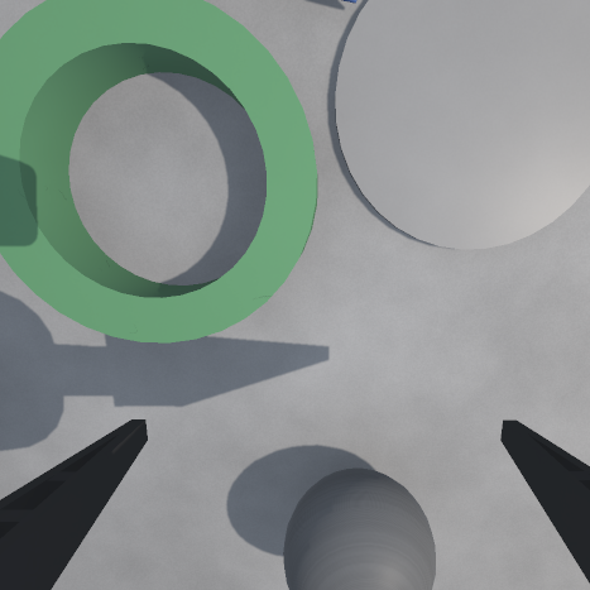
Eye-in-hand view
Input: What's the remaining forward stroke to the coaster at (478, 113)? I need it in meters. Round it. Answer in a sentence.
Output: For the fingertips to be even with the coaster at (478, 113), the arm must advance 0.06m.
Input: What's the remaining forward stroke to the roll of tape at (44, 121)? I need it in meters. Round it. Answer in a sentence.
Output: For the fingertips to be even with the roll of tape at (44, 121), the arm must advance 0.05m.
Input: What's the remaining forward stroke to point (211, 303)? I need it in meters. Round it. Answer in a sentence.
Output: For the fingertips to be even with point (211, 303), the arm must advance 0.04m.
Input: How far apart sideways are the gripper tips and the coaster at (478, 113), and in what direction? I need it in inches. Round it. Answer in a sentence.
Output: The horizontal offset in the image from the tool tip to the coaster at (478, 113) is 2in right.
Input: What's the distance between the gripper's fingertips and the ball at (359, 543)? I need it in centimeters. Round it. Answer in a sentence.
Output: The ball at (359, 543) lies roughly 5cm from the fingertips.
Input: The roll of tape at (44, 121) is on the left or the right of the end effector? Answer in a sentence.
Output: Horizontally, the roll of tape at (44, 121) is offset from the gripper to the left.
